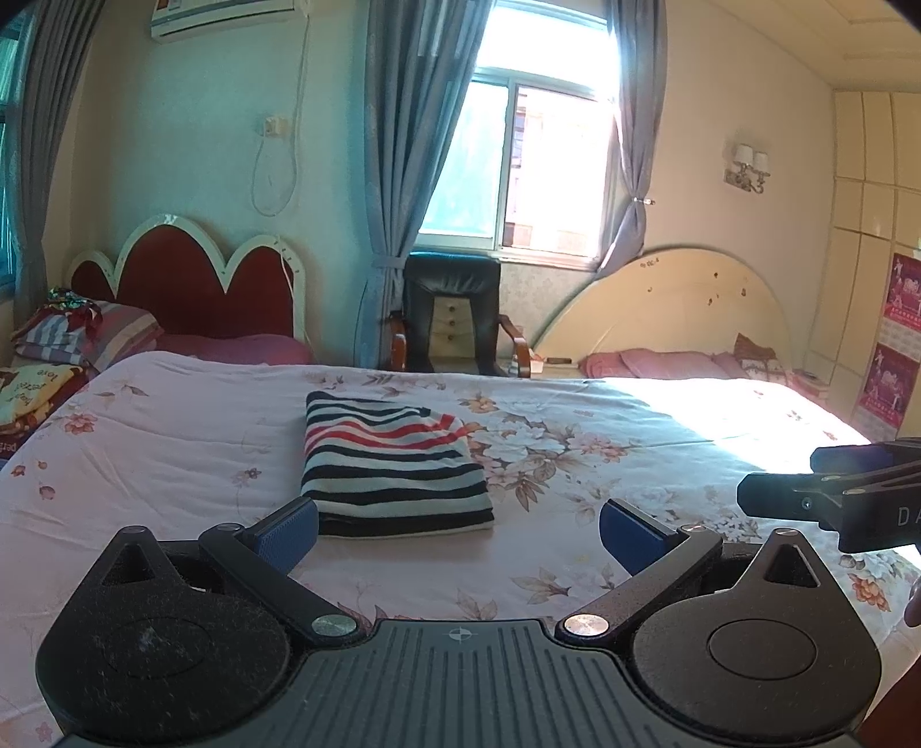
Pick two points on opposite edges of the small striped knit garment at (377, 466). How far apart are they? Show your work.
Actual size: about 21.0 cm
Edges: (305, 462), (483, 472)
Apparent size = sqrt((483 - 305)^2 + (472 - 462)^2) = 178 px
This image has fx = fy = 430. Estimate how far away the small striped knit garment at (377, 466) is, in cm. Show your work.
Depth = focal length * actual size / apparent size = 430 * 21.0 / 178 = 50.7 cm
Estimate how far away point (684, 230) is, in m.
2.030
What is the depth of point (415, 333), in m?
1.954
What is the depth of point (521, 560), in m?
0.435
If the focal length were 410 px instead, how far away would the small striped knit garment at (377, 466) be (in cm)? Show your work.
Depth = focal length * actual size / apparent size = 410 * 21.0 / 178 = 48.4 cm
